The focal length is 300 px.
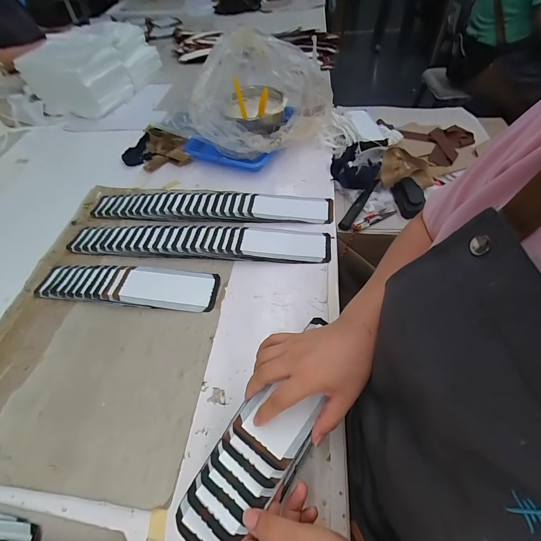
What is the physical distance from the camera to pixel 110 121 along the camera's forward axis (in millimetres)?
922

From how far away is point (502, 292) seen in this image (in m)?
0.189

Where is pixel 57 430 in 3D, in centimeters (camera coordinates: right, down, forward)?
(-27.3, 20.6, 38.0)

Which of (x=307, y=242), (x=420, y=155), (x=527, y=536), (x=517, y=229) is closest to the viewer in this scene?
(x=527, y=536)

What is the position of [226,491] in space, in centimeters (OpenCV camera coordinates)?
(-4.1, 20.6, 27.6)

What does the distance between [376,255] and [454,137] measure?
406 millimetres

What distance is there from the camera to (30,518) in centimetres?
32.7

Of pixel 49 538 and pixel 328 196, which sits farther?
pixel 328 196

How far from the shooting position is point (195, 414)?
380 millimetres

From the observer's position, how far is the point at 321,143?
71.8 centimetres

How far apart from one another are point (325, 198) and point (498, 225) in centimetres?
42.1

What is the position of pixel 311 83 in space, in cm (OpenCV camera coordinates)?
(10.9, -49.4, 78.3)

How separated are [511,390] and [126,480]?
38.9 centimetres

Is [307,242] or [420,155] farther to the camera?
[420,155]

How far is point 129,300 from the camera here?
0.481 metres

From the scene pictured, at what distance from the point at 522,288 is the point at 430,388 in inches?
3.58

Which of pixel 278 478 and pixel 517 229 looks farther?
pixel 278 478

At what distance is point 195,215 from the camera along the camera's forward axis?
0.591 metres

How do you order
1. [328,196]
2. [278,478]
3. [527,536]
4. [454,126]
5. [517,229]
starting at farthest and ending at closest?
[454,126]
[328,196]
[278,478]
[517,229]
[527,536]

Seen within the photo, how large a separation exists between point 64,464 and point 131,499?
0.323 feet

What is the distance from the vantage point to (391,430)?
0.254 metres

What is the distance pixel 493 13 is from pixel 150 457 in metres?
1.939

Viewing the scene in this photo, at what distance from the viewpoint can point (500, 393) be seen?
6.82 inches
